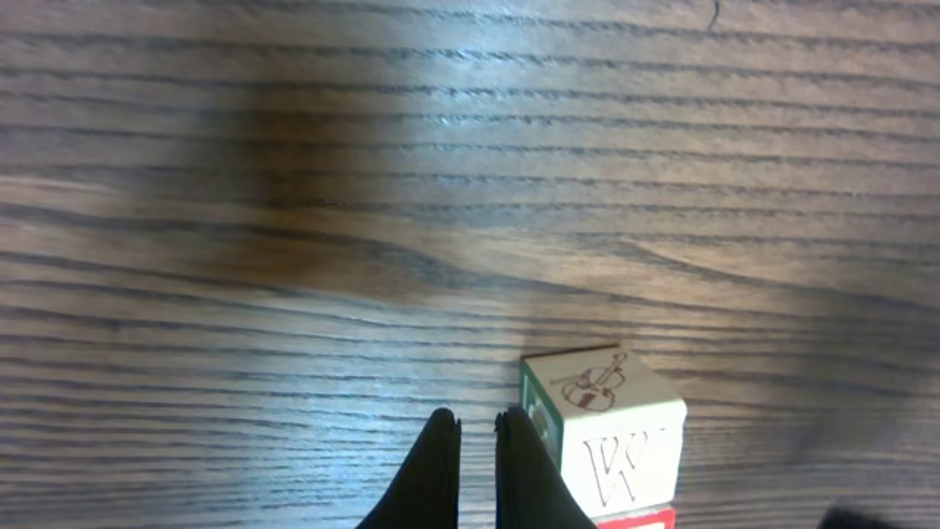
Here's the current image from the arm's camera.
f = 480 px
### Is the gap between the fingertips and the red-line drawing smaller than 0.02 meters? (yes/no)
No

